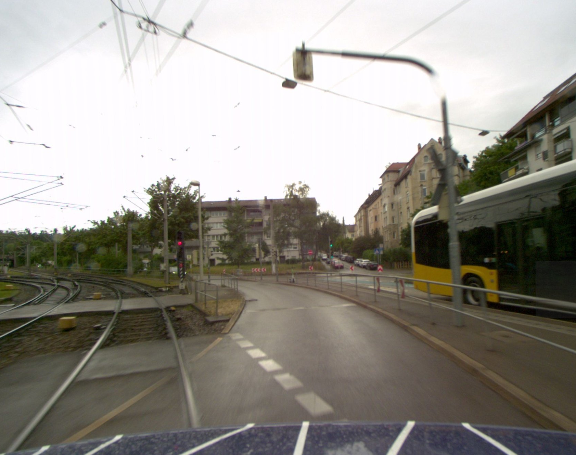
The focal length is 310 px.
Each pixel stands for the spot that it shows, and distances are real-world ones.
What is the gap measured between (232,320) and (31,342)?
5.11 m

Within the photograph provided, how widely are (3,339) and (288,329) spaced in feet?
26.1

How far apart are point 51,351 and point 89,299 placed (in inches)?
461

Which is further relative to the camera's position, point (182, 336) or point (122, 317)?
point (122, 317)

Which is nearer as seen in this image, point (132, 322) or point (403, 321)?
point (403, 321)

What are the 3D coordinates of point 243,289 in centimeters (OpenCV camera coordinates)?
(-288, 417, 2062)

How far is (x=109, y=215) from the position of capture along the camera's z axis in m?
55.0

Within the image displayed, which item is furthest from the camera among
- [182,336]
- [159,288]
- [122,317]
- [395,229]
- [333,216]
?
[395,229]

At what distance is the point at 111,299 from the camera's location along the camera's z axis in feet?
57.3

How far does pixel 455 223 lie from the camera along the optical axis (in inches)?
238

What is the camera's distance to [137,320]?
1107 centimetres

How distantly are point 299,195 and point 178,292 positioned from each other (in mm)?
35074

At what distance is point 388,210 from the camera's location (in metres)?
66.3

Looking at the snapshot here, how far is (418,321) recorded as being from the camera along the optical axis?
6.81 meters

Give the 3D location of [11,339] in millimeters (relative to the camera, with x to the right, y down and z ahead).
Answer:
(-7190, 2958, 8288)

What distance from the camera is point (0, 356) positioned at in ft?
22.7

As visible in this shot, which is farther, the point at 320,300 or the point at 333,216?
the point at 333,216

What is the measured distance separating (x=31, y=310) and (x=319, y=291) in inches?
493

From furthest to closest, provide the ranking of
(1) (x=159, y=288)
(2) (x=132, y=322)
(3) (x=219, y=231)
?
(3) (x=219, y=231) > (1) (x=159, y=288) > (2) (x=132, y=322)

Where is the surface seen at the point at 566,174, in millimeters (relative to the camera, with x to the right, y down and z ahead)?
(5420, -1027, 5890)

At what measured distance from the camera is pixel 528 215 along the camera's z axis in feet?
21.8

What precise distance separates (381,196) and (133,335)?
76.6 m

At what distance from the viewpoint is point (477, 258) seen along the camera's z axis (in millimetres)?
8035
